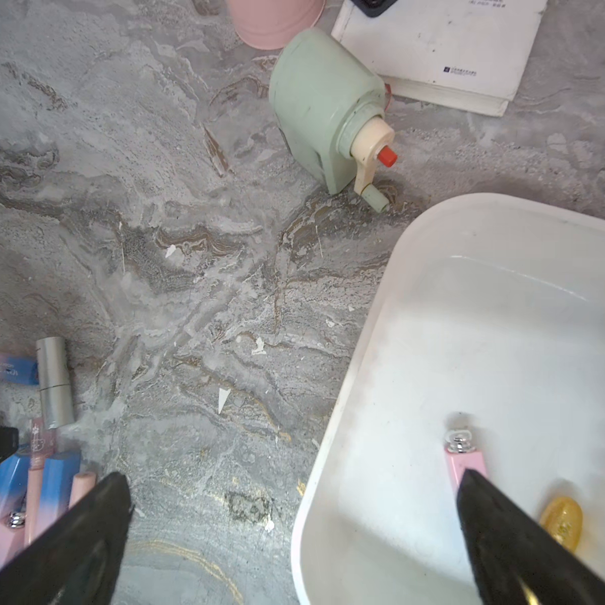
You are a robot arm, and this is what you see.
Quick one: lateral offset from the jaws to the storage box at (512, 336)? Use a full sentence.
The left/right displacement of the storage box at (512, 336) relative to the tool tip is 0.149 m to the right.
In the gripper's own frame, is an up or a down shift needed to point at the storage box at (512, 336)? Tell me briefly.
Move the gripper down.
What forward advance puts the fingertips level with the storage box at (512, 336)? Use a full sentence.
Ignoring sideways offset, the storage box at (512, 336) is ahead of the fingertips along the tool axis by 0.140 m.
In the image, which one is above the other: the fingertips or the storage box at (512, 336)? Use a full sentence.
The storage box at (512, 336) appears above the fingertips in the image.
